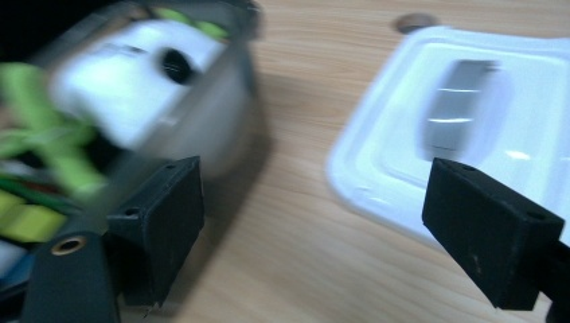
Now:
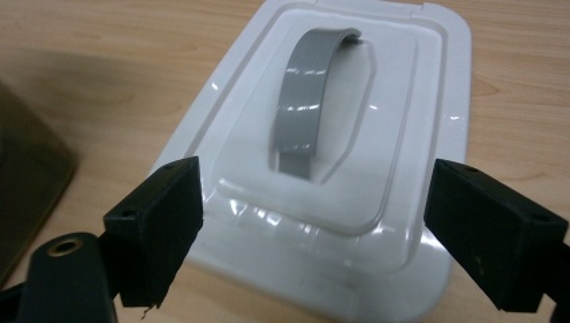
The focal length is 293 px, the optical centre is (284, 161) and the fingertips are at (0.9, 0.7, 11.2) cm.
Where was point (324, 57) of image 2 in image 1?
[470, 81]
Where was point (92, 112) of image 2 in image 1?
[277, 112]
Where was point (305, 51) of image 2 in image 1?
[456, 76]
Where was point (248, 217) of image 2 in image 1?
[404, 188]
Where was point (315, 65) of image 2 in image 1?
[462, 86]
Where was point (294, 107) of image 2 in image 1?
[445, 116]
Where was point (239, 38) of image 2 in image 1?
[386, 64]
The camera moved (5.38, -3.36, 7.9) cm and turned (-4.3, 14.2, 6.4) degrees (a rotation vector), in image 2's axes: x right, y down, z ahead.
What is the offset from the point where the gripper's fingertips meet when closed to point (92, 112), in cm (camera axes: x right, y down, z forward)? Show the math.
Match in image 1: (277, 112)
Lens distortion: small
Without the rotation = (277, 112) rotated by (4.3, -14.2, -6.4) degrees = (195, 92)
Parallax in x = 195 − 92 = 103 px
Pixels from centre = 195 − 284 = -89 px
Depth = (focal length × move right − pixels from centre × move ahead) ÷ parallax = (293 × 5.38 − (-89) × 7.9) ÷ 103 = (1576.34 − (-703.1)) ÷ 103 = 2279.44 ÷ 103 = 22.1 cm
Right of the camera = (x − centre x) × depth ÷ focal length = (92 − 284) × 22.1 ÷ 293 = -14.5 cm
Down from the camera = (y − centre y) × depth ÷ focal length = (112 − 161) × 22.1 ÷ 293 = -3.7 cm
From the fingertips = (right, down, depth) − fingertips = (-14.5, -3.7, 22.1) − (0.9, 0.7, 11.2) = (-15.4, -4.4, 10.9) cm
Between the fingers? no
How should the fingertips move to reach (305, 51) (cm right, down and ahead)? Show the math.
Match in image 1: (456, 76)
Lens distortion: small
Without the rotation = (456, 76) rotated by (4.3, -14.2, -6.4) degrees = (362, 48)
Parallax in x = 362 − 305 = 57 px
Pixels from centre = 362 − 284 = 78 px
Depth = (focal length × move right − pixels from centre × move ahead) ÷ parallax = (293 × 5.38 − 78 × 7.9) ÷ 57 = (1576.34 − 616.2) ÷ 57 = 960.14 ÷ 57 = 16.8 cm
Right of the camera = (x − centre x) × depth ÷ focal length = (305 − 284) × 16.8 ÷ 293 = 1.2 cm
Down from the camera = (y − centre y) × depth ÷ focal length = (51 − 161) × 16.8 ÷ 293 = -6.3 cm
From the fingertips = (right, down, depth) − fingertips = (1.2, -6.3, 16.8) − (0.9, 0.7, 11.2) = (0.3, -7.0, 5.6) cm
Between the fingers? no
